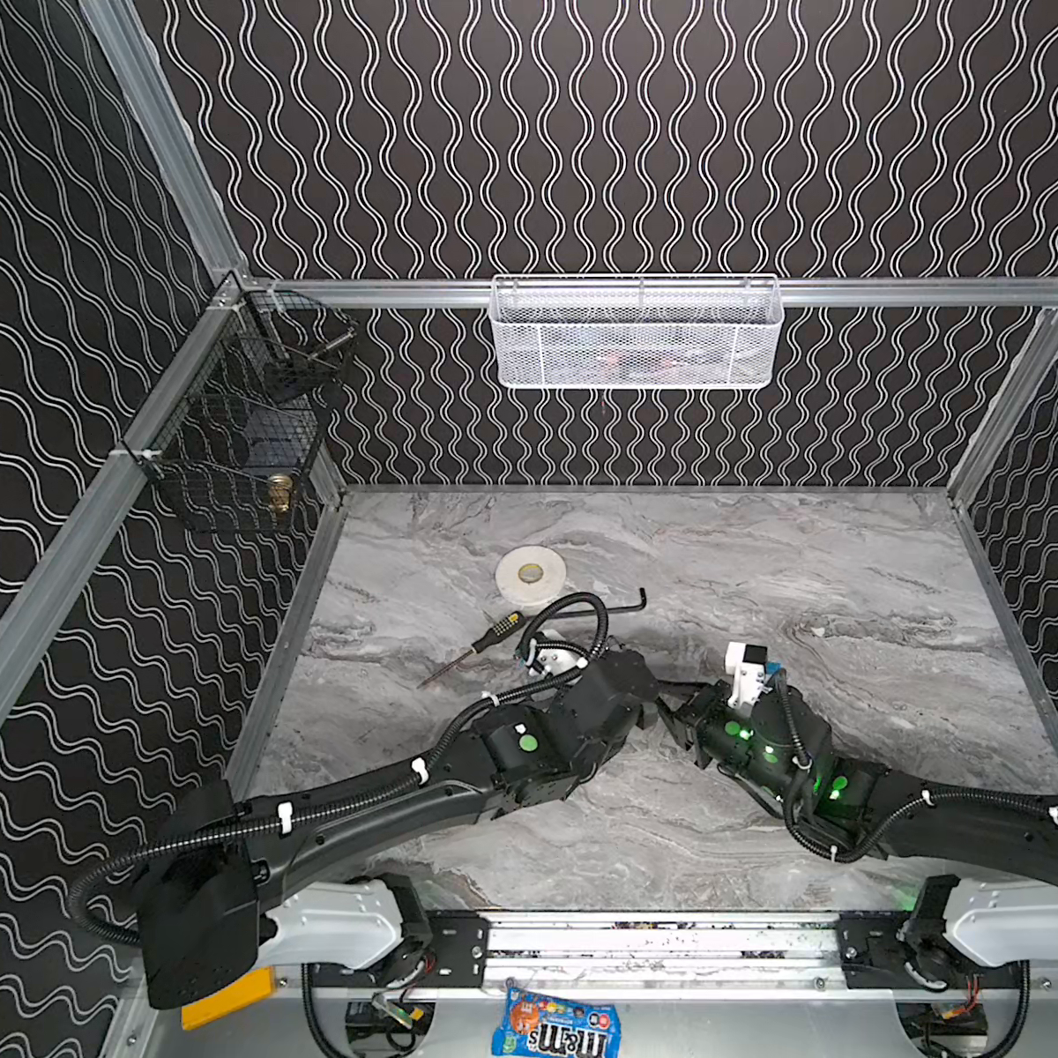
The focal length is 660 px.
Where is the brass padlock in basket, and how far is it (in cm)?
(278, 481), 82.6 cm
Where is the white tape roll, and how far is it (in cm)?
(526, 576), 109.2 cm
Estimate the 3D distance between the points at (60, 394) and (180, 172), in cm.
35.1
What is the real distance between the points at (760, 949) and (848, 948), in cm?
10.0
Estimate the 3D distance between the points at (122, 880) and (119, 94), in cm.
87.7
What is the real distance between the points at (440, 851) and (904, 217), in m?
1.03
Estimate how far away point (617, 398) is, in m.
1.12
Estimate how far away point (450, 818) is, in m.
0.50
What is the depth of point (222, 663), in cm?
92.4
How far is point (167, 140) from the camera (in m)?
0.78
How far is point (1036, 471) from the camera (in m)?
1.05
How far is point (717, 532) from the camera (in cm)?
116.7
